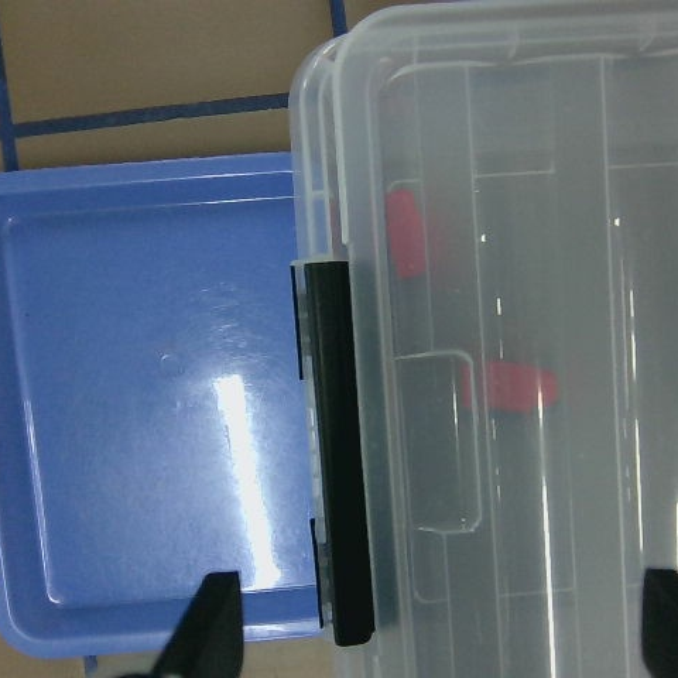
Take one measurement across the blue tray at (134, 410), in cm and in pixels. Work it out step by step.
True size ≈ 33.3 cm
Edge pixels: (115, 166), (149, 647)
Size in pixels = √((149 - 115)² + (647 - 166)²) = 482 px
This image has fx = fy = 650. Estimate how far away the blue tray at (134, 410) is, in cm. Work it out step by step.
Depth = focal length · true size / size in pixels = 650 · 33.3 / 482 = 44.9 cm
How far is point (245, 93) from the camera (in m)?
0.46
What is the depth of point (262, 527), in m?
0.48
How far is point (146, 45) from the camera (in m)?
0.46
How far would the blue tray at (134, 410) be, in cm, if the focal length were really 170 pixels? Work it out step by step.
Depth = focal length · true size / size in pixels = 170 · 33.3 / 482 = 11.7 cm
